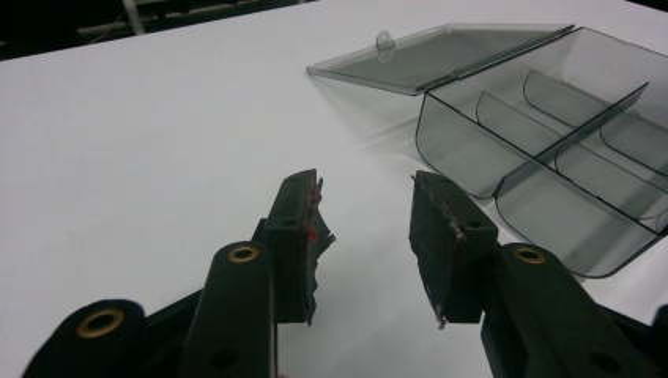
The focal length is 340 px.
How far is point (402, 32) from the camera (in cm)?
35.9
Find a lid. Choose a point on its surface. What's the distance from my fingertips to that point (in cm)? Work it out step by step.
Where the fingertips would meet: pixel (365, 208), depth: about 11.2 cm
Lid: pixel (408, 65), depth: about 29.9 cm
Forward = object depth - fingertip depth = 29.9 - 11.2 = 18.7 cm
Right of the fingertips: about 5.6 cm
Down from the fingertips: about -11.5 cm
Distance = sqrt(forward^2 + right^2 + down^2) = sqrt(18.7^2 + 5.6^2 + (-11.5)^2) = 22.7 cm
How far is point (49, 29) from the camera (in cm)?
122.1
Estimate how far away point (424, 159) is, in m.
0.215
